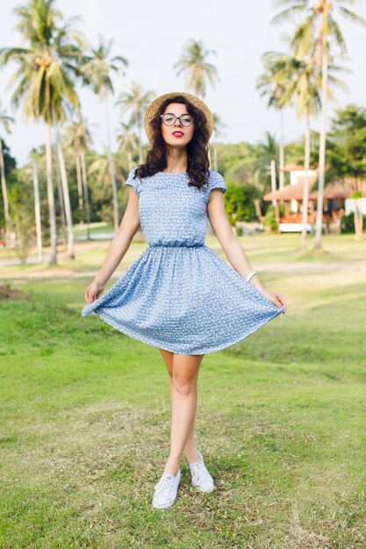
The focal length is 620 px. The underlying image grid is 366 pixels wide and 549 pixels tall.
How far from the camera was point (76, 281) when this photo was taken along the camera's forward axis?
67.9 ft

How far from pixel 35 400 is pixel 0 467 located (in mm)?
1567

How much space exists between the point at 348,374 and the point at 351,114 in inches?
1458

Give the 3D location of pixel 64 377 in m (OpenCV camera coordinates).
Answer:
(-1.13, 0.99, 5.92)

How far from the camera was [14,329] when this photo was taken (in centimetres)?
837

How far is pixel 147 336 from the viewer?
3.04m

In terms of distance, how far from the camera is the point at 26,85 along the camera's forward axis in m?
26.4

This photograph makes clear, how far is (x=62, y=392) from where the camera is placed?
5379 mm

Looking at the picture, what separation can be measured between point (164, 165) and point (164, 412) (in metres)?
1.97

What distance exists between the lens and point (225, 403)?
4.73 metres

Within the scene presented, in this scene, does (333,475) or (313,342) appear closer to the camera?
(333,475)

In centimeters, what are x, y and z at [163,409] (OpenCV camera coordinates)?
(-14, 98, 445)

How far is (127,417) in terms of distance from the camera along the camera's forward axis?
4.25m

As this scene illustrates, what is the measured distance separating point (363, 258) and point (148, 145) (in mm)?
23140

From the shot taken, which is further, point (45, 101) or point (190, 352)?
point (45, 101)

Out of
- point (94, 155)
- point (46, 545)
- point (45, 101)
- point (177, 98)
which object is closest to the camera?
point (46, 545)

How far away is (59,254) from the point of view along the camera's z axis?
37062 millimetres

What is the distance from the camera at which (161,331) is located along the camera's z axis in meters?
2.95

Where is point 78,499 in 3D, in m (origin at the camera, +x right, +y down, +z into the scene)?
(-0.50, 1.09, 2.99)

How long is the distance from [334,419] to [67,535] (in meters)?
2.25

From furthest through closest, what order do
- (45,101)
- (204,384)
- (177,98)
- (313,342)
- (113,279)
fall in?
1. (45,101)
2. (113,279)
3. (313,342)
4. (204,384)
5. (177,98)

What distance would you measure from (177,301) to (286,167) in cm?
4727

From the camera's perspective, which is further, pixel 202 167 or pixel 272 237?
pixel 272 237
